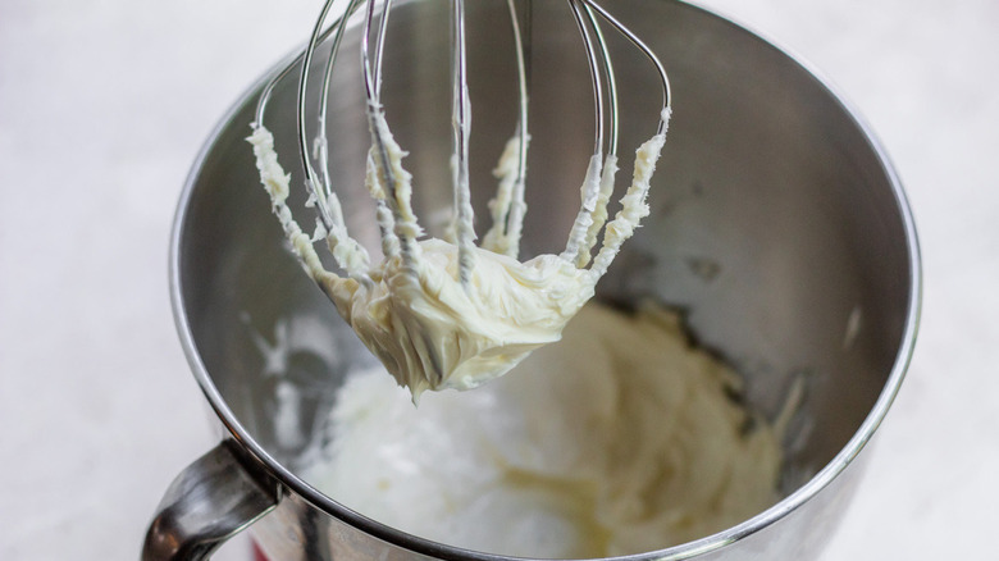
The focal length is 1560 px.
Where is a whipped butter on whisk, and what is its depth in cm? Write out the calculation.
Location: (450, 306)
Opposite edges: (323, 287), (596, 283)
Size in pixels = sqrt((596 - 323)^2 + (287 - 283)^2) = 273 px
Physical size: about 7.1 cm
Depth = focal length * physical size / size in pixels = 1560 * 7.1 / 273 = 40.6 cm
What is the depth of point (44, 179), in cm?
56.0
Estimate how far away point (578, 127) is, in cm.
51.3
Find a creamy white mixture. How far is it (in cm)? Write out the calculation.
Location: (559, 448)
Opposite edges: (305, 471), (781, 429)
Size in pixels = sqrt((781 - 305)^2 + (471 - 429)^2) = 478 px
Physical size: about 15.8 cm
Depth = focal length * physical size / size in pixels = 1560 * 15.8 / 478 = 51.6 cm
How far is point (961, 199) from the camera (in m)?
0.550
